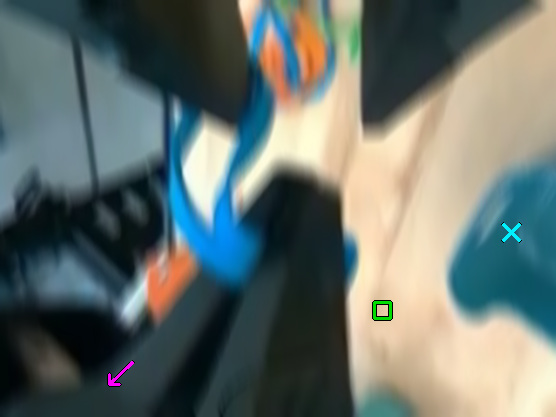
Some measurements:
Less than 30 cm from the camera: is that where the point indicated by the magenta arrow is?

yep

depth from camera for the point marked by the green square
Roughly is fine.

Roughly 41 cm from the viewpoint.

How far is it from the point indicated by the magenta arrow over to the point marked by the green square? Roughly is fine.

Around 31 cm, point to point.

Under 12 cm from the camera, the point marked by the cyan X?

nope

